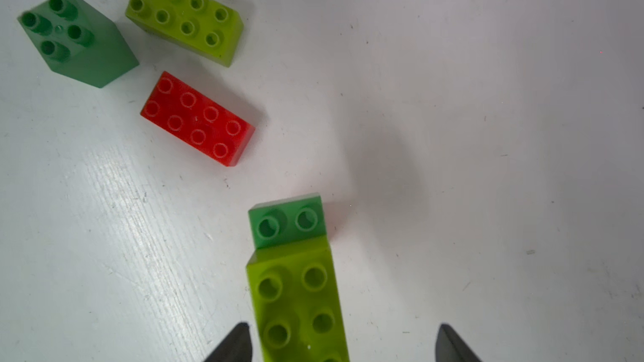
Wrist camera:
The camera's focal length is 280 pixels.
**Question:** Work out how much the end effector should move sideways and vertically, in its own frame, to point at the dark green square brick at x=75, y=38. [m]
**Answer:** left: 0.151, then up: 0.083

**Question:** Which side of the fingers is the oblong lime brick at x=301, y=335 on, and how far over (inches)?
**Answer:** left: 0.5

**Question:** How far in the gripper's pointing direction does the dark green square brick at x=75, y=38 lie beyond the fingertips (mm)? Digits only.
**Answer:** 114

